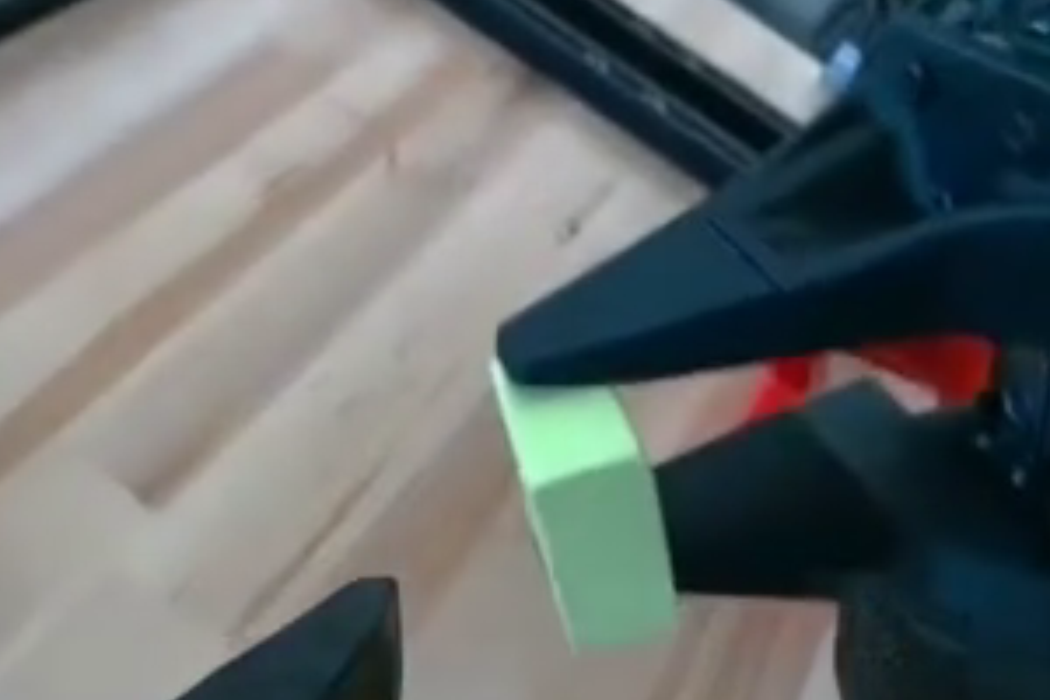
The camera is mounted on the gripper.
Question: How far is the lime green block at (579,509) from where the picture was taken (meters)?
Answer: 0.141 m

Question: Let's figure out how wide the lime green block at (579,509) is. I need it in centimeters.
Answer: 1.6 cm

